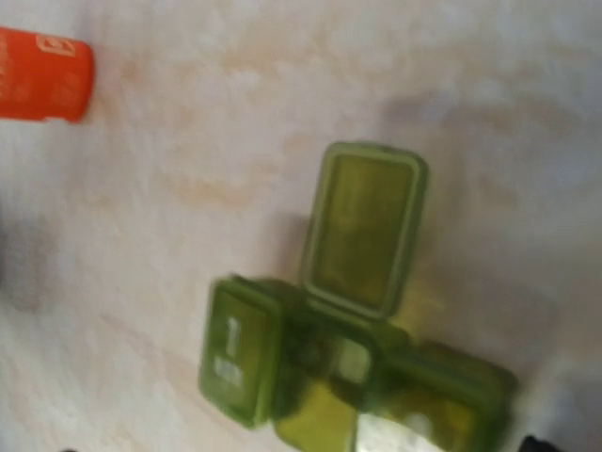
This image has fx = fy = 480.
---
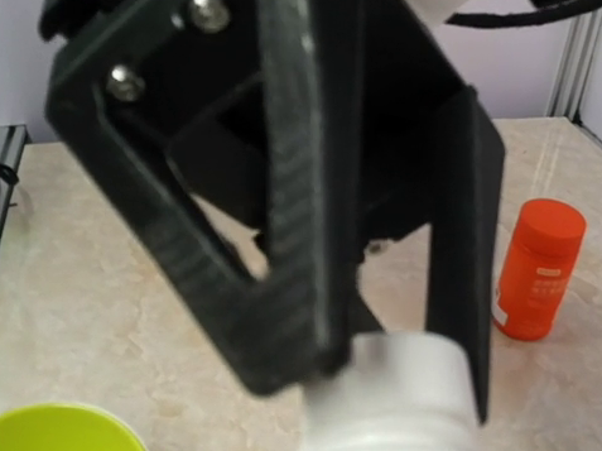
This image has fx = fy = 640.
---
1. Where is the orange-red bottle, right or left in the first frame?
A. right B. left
B.
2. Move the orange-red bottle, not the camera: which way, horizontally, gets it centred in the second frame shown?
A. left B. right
A.
